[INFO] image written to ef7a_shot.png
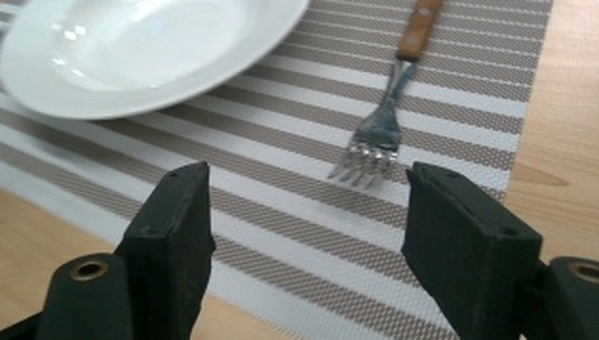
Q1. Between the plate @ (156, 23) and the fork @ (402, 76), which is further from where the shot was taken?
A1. the plate

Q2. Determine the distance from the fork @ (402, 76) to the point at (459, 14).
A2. 67 millimetres

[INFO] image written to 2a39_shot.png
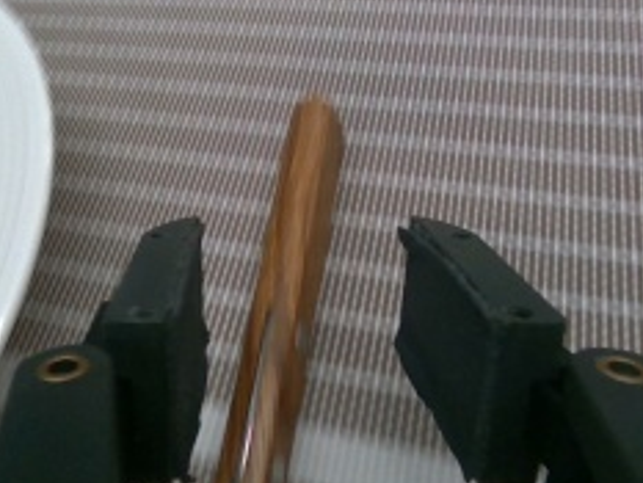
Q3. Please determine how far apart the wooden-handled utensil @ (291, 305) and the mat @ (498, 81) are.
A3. 86 millimetres

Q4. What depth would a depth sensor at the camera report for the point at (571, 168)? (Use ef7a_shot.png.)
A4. 192 millimetres

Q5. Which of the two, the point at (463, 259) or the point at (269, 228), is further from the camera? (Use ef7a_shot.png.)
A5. the point at (269, 228)

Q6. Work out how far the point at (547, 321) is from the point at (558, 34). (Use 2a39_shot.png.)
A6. 123 millimetres

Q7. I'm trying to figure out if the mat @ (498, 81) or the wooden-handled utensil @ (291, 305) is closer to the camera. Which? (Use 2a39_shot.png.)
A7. the wooden-handled utensil

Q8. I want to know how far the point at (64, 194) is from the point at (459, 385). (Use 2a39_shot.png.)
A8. 122 millimetres

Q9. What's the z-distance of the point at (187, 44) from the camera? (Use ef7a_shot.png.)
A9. 277 millimetres

